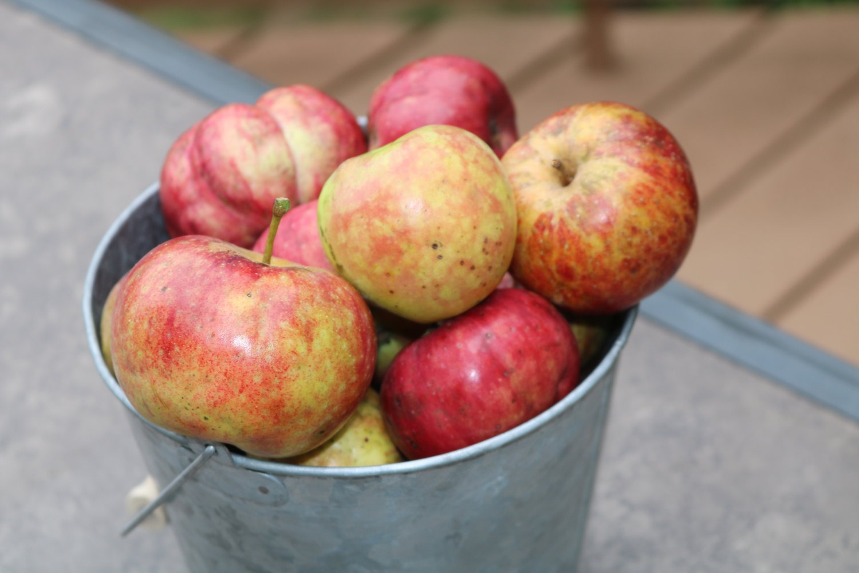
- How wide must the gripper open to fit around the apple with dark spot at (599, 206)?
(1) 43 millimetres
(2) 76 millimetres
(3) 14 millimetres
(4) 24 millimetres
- 2
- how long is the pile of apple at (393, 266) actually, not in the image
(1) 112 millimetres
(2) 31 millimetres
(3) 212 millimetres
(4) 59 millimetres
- 3
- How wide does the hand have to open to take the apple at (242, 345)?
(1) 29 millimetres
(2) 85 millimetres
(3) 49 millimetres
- 2
